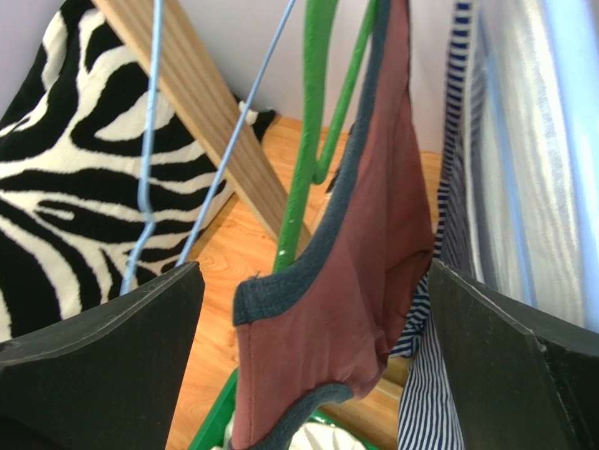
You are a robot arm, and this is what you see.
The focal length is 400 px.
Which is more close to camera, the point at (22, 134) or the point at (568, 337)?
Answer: the point at (568, 337)
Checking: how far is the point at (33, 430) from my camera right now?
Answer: approx. 65 millimetres
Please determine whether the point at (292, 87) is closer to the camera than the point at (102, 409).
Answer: no
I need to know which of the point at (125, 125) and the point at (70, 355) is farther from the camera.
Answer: the point at (125, 125)
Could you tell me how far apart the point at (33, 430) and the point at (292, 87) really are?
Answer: approx. 719 millimetres
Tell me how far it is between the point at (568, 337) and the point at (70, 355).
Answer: approx. 92 millimetres
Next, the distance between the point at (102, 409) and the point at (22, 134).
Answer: approx. 619 millimetres
